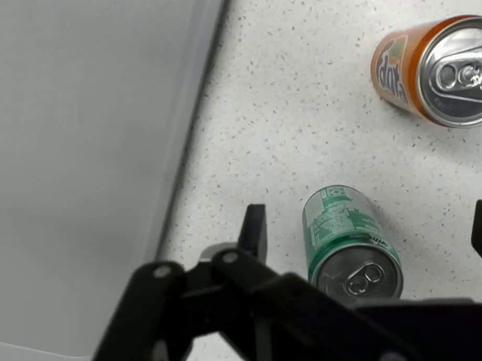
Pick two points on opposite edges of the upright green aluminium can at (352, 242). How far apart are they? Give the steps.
Actual size: about 5.2 cm
Opposite edges: (305, 250), (385, 238)
Apparent size = sqrt((385 - 305)^2 + (250 - 238)^2) = 81 px
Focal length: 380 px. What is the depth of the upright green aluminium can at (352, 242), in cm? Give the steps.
Distance from the camera = focal length * actual size / apparent size = 380 * 5.2 / 81 = 24.4 cm
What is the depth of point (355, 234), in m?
0.224
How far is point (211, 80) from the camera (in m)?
0.287
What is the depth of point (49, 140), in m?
0.291
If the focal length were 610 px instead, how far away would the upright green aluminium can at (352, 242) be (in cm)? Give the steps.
Distance from the camera = focal length * actual size / apparent size = 610 * 5.2 / 81 = 39.2 cm
